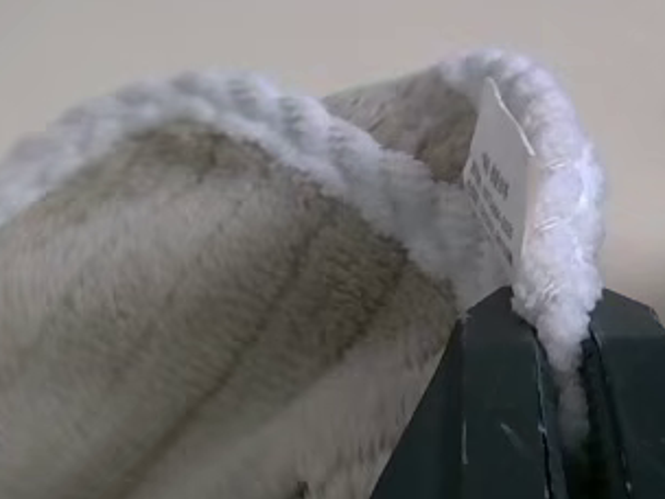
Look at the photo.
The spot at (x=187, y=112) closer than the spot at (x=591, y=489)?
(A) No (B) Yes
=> (A)
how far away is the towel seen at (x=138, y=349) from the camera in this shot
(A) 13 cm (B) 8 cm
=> (A)
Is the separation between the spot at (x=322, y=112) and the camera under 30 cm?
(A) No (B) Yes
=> (B)
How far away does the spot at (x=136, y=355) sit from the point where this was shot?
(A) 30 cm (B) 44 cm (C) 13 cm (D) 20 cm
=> (C)
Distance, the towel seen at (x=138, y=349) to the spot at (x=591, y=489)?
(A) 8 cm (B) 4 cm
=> (A)
